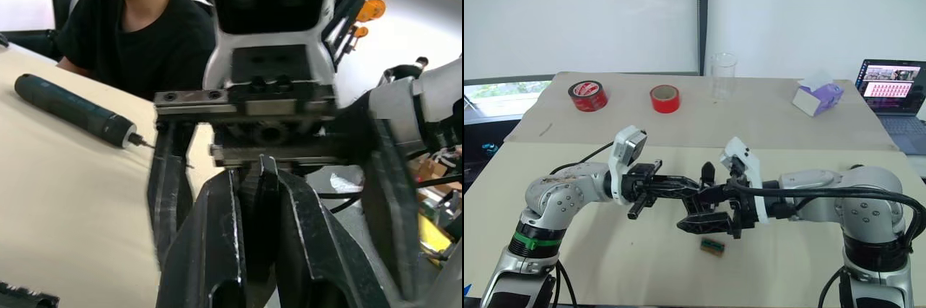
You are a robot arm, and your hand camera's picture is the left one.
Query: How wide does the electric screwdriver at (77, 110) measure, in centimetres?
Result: 3.9 centimetres
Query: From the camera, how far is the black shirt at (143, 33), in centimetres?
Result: 83.8 centimetres
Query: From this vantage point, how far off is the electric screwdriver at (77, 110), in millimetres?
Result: 462 millimetres
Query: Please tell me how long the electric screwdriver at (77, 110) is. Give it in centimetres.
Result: 19.5 centimetres
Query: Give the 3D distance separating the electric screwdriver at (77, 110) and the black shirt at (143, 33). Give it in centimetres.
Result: 44.8 centimetres
